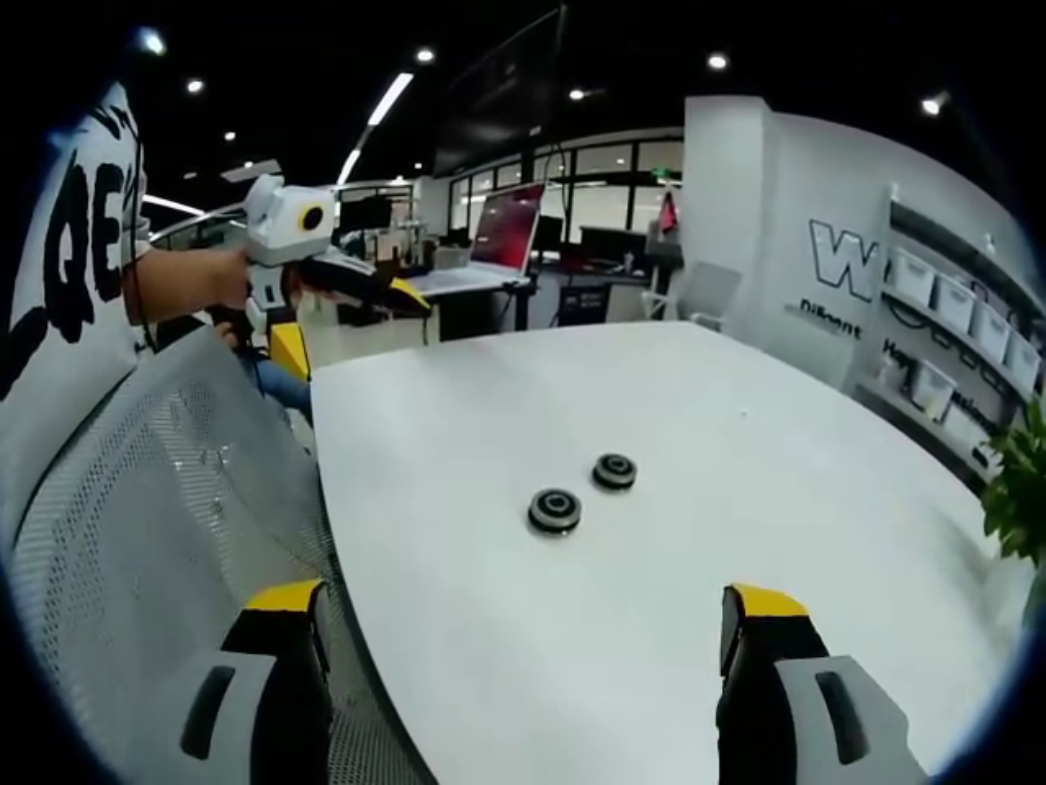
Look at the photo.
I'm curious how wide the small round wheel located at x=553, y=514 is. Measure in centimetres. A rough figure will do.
4 centimetres, roughly.
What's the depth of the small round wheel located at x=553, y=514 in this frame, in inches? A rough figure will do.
The camera is 11 inches from the small round wheel located at x=553, y=514.
